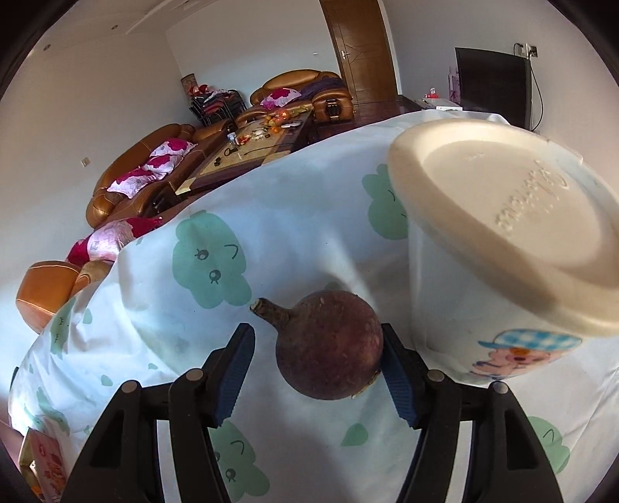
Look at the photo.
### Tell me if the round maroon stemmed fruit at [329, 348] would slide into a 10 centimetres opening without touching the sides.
yes

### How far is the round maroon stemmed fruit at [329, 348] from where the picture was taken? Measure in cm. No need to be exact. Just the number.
9

